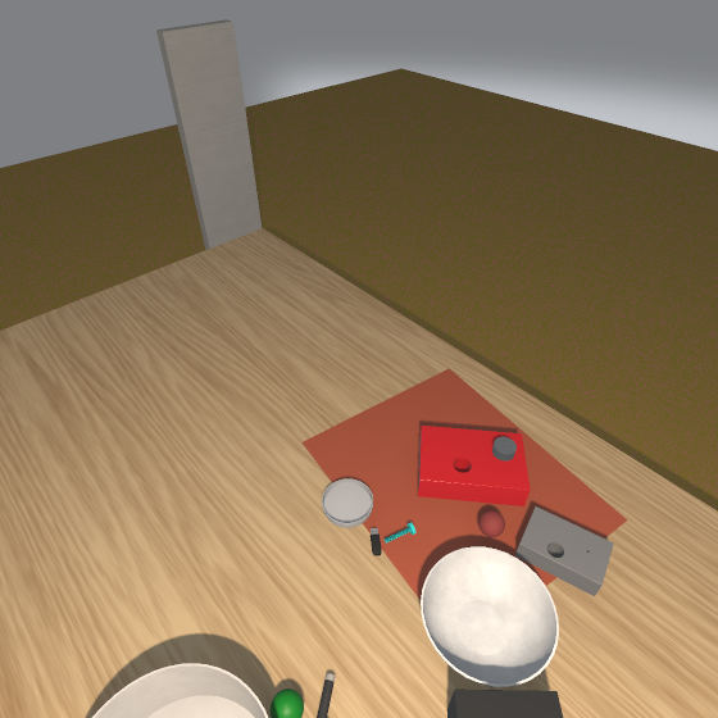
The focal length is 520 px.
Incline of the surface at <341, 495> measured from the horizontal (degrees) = 0
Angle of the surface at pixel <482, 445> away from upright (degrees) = 90
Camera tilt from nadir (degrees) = 48
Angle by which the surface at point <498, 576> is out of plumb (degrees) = 40
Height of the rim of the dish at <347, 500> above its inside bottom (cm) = 1.3
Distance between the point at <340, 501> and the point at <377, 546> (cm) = 10.7
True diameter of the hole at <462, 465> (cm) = 3.2
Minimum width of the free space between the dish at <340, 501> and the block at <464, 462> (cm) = 8.0
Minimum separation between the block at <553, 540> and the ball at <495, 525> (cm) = 3.0
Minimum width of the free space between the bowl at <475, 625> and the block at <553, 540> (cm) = 4.4
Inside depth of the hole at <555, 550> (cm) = 2.6
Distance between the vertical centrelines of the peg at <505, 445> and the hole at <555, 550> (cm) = 18.5
